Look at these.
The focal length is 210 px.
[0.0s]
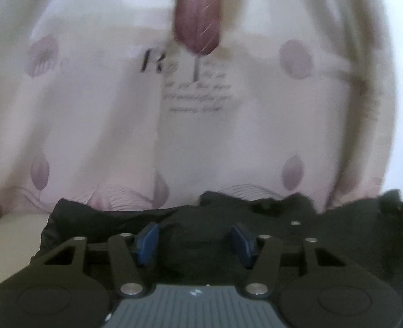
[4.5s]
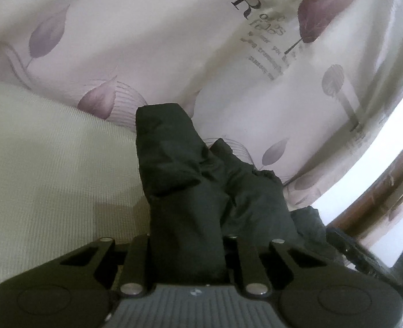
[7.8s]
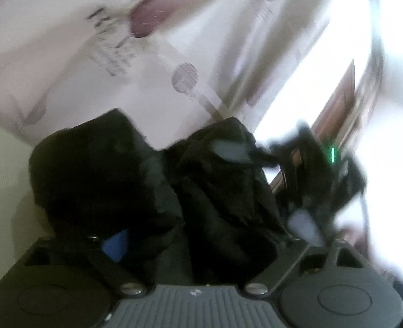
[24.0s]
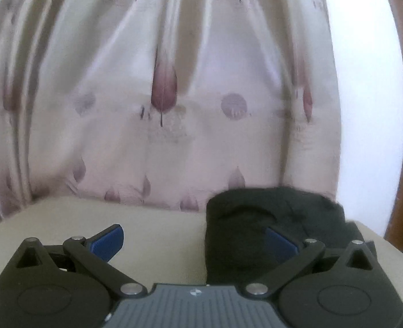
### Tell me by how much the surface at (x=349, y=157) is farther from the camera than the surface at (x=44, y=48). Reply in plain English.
The offset in depth of the surface at (x=349, y=157) relative to the surface at (x=44, y=48) is 15.2 cm.

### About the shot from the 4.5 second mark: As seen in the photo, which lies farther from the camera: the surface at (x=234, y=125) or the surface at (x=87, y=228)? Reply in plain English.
As for the surface at (x=234, y=125) and the surface at (x=87, y=228), the farther away is the surface at (x=234, y=125).

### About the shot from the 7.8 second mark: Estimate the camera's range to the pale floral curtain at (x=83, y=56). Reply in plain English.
Relative to the camera, the pale floral curtain at (x=83, y=56) sits at a depth of 29.4 cm.

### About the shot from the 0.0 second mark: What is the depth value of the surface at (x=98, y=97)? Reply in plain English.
The range from the camera to the surface at (x=98, y=97) is 32.6 cm.

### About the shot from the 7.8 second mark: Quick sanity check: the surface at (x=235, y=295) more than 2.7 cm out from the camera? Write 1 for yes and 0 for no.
1

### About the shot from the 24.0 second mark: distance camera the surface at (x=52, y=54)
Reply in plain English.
The camera is separated from the surface at (x=52, y=54) by 49.3 cm.

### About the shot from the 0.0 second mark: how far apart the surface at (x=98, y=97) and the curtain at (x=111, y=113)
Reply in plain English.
The actual distance between the surface at (x=98, y=97) and the curtain at (x=111, y=113) is close to 3.7 cm.

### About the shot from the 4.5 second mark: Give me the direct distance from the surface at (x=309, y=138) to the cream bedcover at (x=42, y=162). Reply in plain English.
Measured point to point, the surface at (x=309, y=138) and the cream bedcover at (x=42, y=162) are 54.8 cm apart.

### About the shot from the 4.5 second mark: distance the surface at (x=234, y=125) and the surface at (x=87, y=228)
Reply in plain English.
The distance separating the surface at (x=234, y=125) and the surface at (x=87, y=228) is roughly 31.2 cm.

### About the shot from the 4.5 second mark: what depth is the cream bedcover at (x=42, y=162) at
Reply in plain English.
From where the picture was taken, the cream bedcover at (x=42, y=162) is about 19.0 cm away.

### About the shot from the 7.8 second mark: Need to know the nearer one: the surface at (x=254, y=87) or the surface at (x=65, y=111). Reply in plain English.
Comparing the surface at (x=254, y=87) and the surface at (x=65, y=111), the smaller distance from the camera belongs to the surface at (x=65, y=111).

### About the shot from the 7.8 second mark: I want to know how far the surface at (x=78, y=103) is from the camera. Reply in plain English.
The z-distance from the camera to the surface at (x=78, y=103) is 35.1 cm.

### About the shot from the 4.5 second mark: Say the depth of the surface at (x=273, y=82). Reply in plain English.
Judging by eye, the surface at (x=273, y=82) is 34.7 cm from the camera.

